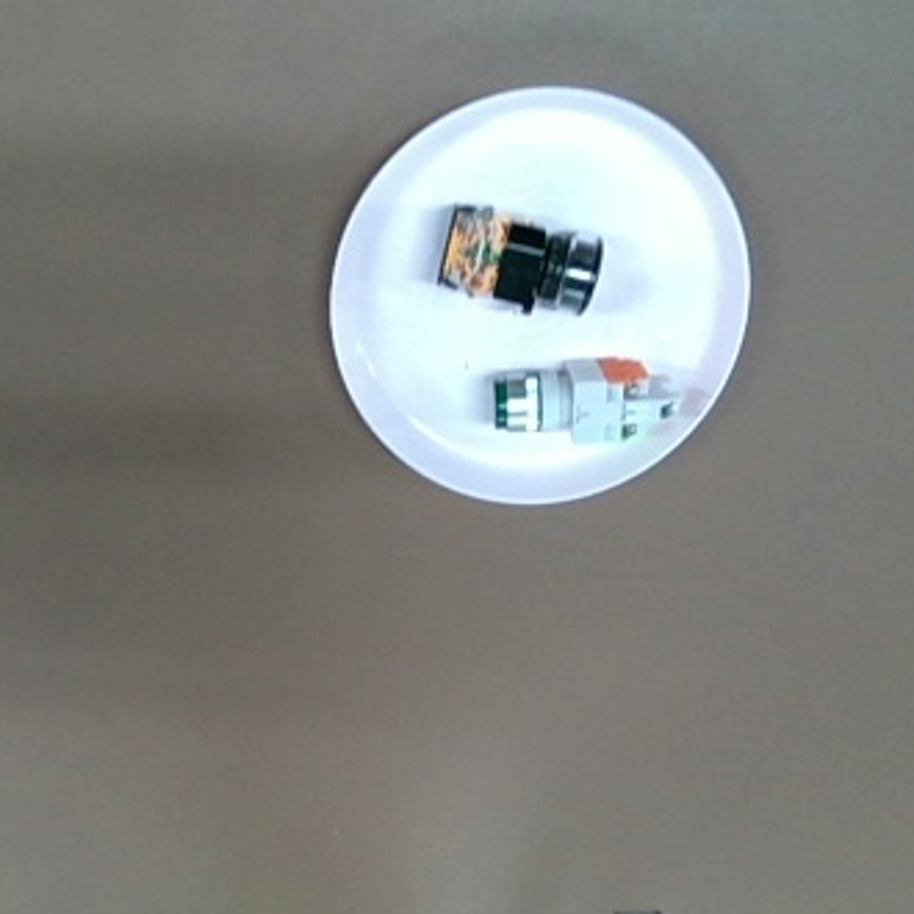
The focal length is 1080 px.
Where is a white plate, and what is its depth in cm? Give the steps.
Location: (585, 162)
Opposite edges: (389, 447), (690, 145)
Apparent span = sqrt((690 - 389)^2 + (447 - 145)^2) = 426 px
Actual span: about 18.4 cm
Depth = focal length * actual span / apparent span = 1080 * 18.4 / 426 = 46.6 cm
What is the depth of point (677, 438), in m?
0.495
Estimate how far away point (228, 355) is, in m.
0.504
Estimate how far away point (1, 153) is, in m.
0.469
